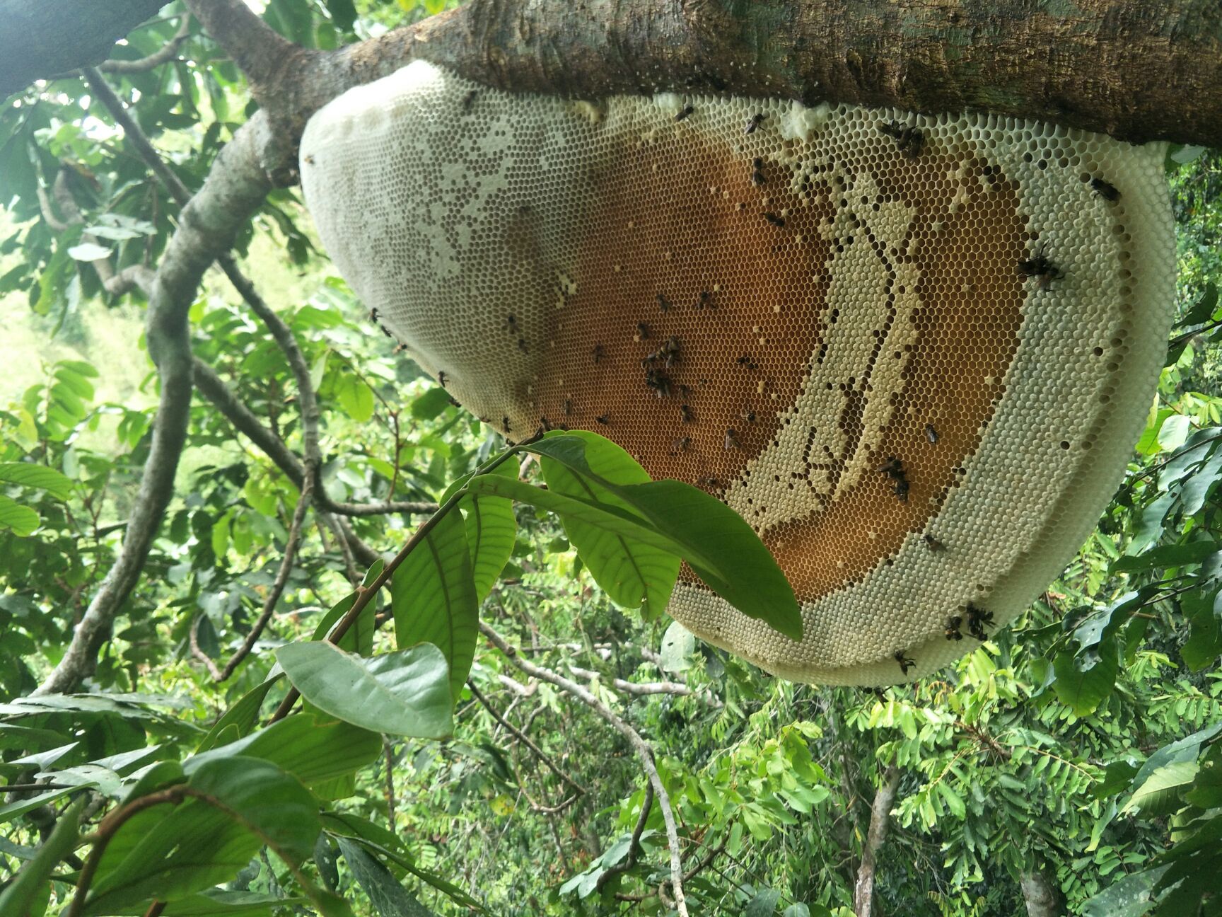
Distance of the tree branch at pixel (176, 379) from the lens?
About 89.6 cm.
